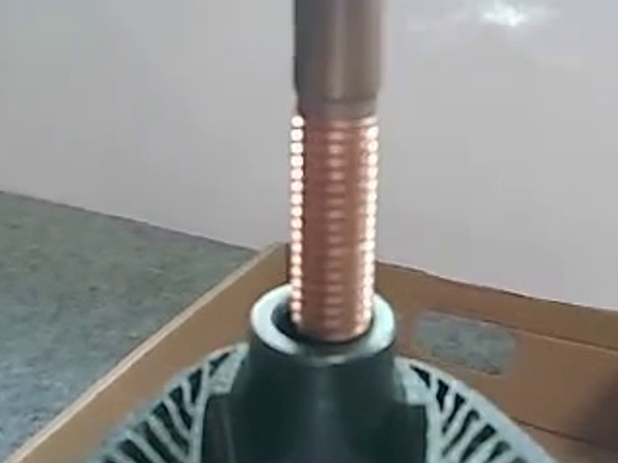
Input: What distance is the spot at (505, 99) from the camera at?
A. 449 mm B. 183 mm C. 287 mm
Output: A.
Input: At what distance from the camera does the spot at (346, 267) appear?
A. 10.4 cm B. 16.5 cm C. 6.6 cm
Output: A.
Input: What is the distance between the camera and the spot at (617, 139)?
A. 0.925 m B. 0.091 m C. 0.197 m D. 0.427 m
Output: D.
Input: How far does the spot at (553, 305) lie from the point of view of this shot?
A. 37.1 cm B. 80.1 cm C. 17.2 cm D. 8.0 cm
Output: A.
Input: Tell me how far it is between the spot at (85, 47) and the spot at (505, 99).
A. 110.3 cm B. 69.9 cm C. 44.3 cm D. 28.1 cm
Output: D.
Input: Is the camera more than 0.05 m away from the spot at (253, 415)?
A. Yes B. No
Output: A.
